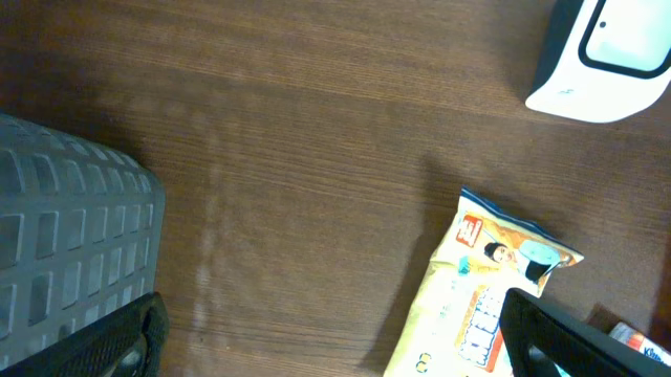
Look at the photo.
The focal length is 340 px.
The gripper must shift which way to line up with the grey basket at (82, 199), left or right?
Left

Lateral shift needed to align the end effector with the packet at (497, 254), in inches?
Right 5.6 in

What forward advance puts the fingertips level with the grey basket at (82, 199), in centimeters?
11.3 cm

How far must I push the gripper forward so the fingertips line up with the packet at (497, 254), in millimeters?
173 mm

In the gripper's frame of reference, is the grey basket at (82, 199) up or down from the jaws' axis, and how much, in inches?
Down 1.0 in

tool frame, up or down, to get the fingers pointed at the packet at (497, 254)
Down

